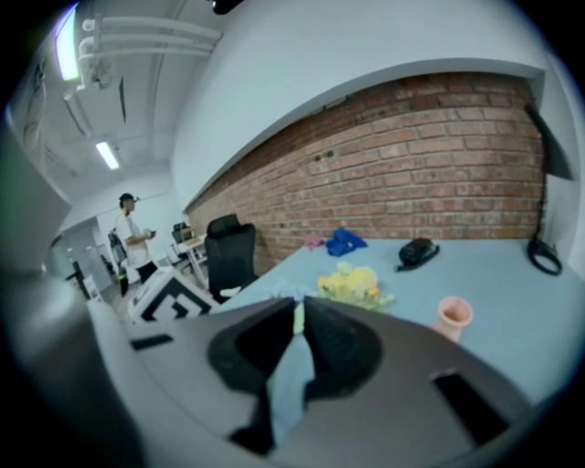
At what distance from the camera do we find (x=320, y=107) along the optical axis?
0.534 metres

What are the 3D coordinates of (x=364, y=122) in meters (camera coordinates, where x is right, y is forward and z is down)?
(0.297, 0.466, -0.458)

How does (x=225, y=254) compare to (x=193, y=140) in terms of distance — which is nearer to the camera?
(x=225, y=254)

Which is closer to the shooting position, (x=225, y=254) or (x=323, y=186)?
(x=323, y=186)

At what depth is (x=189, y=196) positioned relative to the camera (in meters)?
2.006

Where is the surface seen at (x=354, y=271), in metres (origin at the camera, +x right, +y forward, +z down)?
(0.136, 0.294, 0.098)

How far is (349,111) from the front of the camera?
1.568 ft

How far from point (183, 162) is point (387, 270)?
289.9 cm

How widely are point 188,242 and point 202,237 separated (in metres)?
0.231

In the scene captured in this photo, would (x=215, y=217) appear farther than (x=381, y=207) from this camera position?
Yes

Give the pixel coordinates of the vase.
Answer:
[452,315]

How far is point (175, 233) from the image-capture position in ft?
8.443

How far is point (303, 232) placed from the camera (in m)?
0.880

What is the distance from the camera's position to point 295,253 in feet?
2.200

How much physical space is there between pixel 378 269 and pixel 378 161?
436mm

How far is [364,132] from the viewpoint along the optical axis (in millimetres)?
484

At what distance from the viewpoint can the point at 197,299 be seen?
0.108 metres

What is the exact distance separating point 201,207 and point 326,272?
8.422ft
